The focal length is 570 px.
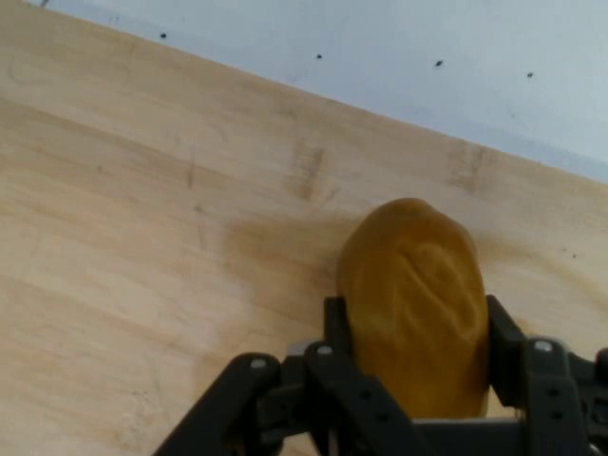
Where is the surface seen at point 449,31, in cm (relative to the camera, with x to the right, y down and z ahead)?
(7.0, -9.5, 27.9)

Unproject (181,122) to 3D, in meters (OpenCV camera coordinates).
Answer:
(-0.058, -0.050, 0.272)

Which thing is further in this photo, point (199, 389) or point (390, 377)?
point (199, 389)

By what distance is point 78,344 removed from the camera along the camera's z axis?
0.262 m

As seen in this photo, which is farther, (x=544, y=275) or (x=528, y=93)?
(x=528, y=93)

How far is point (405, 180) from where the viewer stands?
0.260 meters

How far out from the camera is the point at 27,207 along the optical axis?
0.273 m

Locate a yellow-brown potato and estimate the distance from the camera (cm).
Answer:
[413,313], 15.8 cm

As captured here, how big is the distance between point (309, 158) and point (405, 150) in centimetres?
4.4

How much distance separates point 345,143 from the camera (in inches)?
10.41

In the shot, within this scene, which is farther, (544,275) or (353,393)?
(544,275)

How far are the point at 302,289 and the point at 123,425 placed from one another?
0.099 m

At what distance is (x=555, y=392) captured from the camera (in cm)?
11.2

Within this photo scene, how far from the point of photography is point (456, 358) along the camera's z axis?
15.4 centimetres

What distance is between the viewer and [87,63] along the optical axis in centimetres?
28.0

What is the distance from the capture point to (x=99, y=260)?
266 millimetres

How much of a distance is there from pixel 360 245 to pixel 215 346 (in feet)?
0.355

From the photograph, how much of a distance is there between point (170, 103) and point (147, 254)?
72 millimetres
